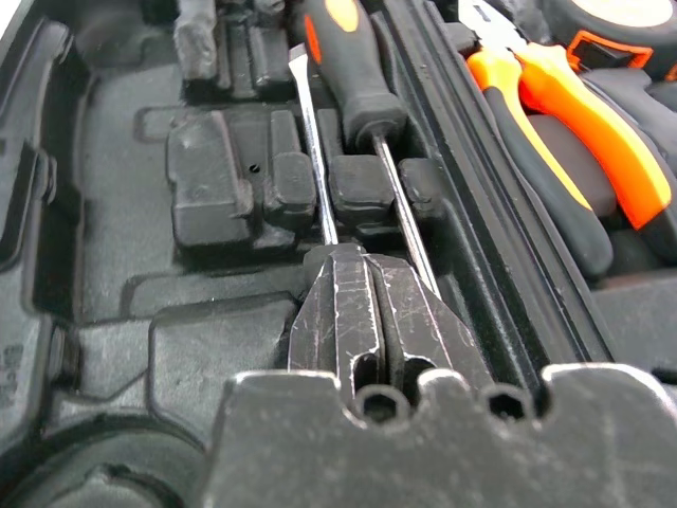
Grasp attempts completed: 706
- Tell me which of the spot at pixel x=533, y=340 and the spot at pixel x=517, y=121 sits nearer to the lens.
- the spot at pixel x=533, y=340
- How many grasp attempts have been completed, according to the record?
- A total of 706 grasp attempts have been completed.
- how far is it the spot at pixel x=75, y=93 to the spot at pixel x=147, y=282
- ~8.6 cm
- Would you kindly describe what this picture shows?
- The picture shows a dark robotic gripper above a black moulded tool case holding screwdrivers, with orange-and-black pliers to the right.
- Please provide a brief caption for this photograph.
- Hand tools in a black case
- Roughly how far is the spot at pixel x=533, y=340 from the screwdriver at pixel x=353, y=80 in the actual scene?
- ~10.3 cm
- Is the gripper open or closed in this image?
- The gripper appears to be closed or very nearly closed.
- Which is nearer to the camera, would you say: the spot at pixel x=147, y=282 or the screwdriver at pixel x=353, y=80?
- the spot at pixel x=147, y=282
